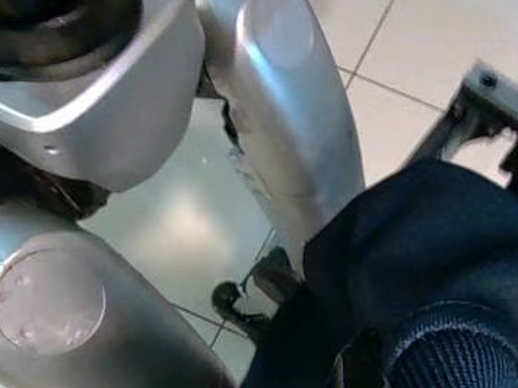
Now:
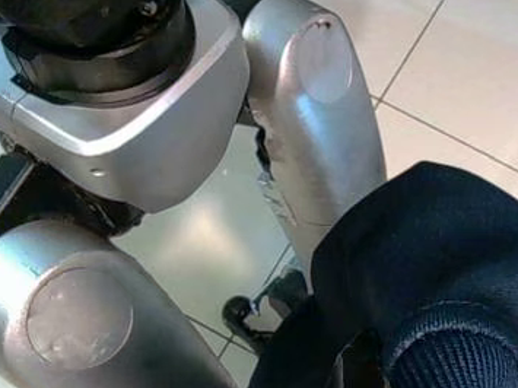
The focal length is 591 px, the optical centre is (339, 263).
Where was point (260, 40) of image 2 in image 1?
[212, 5]
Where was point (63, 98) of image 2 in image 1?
[7, 74]
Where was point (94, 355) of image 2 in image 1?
[68, 339]
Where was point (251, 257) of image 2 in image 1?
[236, 241]
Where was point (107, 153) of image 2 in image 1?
[59, 129]
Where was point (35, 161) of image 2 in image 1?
out of view
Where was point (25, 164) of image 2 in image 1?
out of view
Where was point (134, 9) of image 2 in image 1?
out of view
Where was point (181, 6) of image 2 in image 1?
out of view
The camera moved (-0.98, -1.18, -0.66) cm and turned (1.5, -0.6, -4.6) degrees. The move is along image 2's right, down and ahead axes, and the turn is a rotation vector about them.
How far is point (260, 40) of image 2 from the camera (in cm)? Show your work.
In image 1: (212, 5)
Lens distortion: small
Without the rotation = (212, 5) rotated by (-1.5, 0.6, 4.6) degrees = (240, 15)
Shift in y = 15 - 40 = -25 px
Pixels from centre = 15 - 263 = -248 px
Depth = (focal length · move down - pixels from centre · move ahead) / shift = (591 · (-1.18) - (-248) · (-0.66)) / (-25) = (-697.38 - 163.68) / (-25) = -861.06 / (-25) = 34.4 cm
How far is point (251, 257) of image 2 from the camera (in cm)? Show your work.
In image 1: (236, 241)
Lens distortion: small
Without the rotation = (236, 241) rotated by (-1.5, 0.6, 4.6) degrees = (244, 249)
Shift in y = 249 - 257 = -8 px, too small to triangulate
Depth by eye ≈ 95.0 cm
